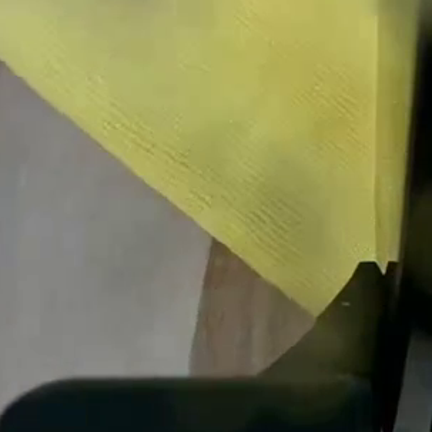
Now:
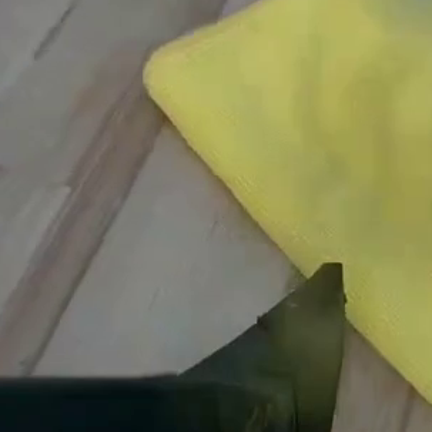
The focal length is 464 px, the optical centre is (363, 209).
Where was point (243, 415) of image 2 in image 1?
on the gripper
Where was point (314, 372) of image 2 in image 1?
on the gripper
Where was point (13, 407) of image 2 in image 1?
on the gripper
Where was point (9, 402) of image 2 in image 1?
on the gripper
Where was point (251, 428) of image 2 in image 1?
on the gripper
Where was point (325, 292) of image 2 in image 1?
on the gripper
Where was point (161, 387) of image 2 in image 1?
on the gripper
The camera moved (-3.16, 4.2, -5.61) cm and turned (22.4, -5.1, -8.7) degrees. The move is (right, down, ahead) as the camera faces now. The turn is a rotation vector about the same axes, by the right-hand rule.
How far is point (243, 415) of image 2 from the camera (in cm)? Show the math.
In image 1: it moves with the camera, so can't triangulate
Depth by eye ≈ 4.3 cm
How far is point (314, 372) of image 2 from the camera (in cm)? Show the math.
In image 1: it moves with the camera, so can't triangulate
Depth by eye ≈ 7.2 cm
